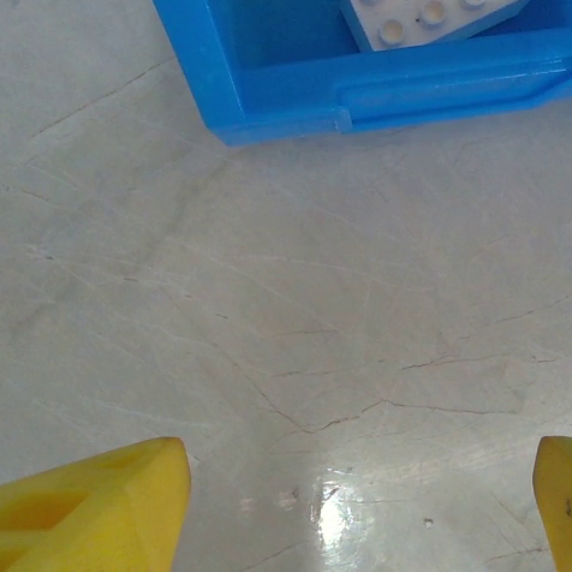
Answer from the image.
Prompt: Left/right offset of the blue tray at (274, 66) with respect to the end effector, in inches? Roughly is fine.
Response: left 1

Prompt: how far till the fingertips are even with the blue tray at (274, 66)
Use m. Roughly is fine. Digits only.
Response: 0.08

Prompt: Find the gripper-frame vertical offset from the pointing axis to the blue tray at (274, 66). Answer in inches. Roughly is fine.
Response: up 3

